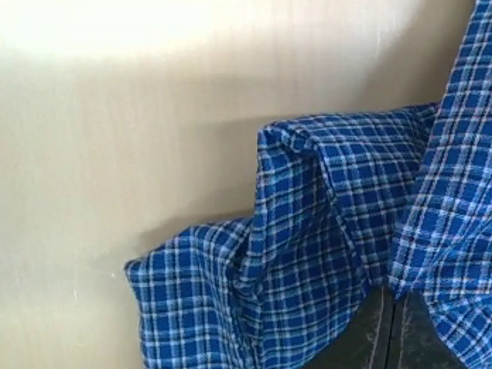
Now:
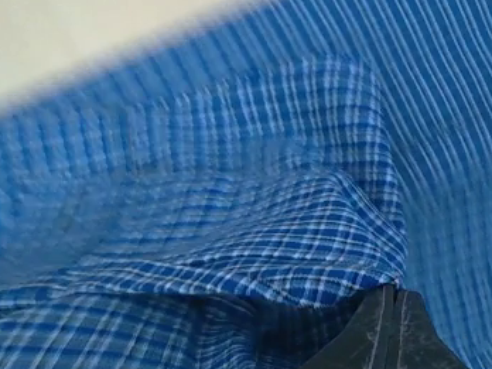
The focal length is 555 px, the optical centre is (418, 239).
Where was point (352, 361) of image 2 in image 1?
on the gripper
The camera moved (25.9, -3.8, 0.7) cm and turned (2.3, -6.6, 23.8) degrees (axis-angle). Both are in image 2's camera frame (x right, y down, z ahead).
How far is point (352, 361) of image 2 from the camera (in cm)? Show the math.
Same point in image 1: it moves with the camera, so can't triangulate
Depth by eye: about 9.4 cm
